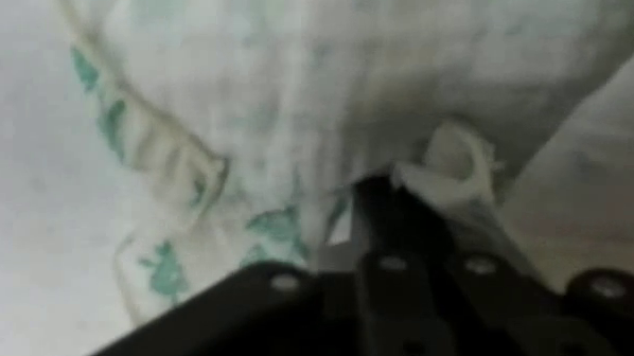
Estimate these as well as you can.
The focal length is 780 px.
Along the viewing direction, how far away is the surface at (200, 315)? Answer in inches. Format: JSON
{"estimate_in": 4.4}
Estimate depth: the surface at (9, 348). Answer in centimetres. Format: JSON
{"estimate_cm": 18.9}
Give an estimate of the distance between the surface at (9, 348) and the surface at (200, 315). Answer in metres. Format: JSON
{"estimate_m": 0.100}
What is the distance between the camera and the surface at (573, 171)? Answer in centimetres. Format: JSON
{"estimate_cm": 16.5}
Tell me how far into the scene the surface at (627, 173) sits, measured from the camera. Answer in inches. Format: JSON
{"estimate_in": 6.5}
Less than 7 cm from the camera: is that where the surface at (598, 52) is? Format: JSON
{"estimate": false}
